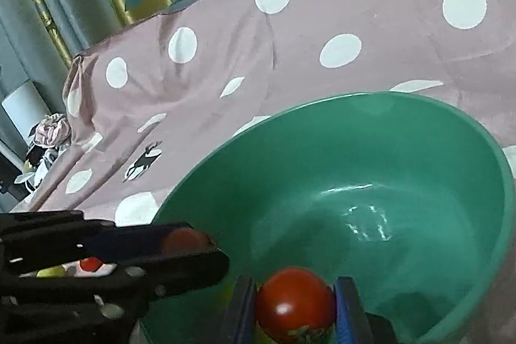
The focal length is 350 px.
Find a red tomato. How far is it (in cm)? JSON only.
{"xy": [294, 306], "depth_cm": 10.7}
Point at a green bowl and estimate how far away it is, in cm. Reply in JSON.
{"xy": [391, 191], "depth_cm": 24.8}
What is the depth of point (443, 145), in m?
0.199
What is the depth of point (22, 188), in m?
1.240
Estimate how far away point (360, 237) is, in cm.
24.0
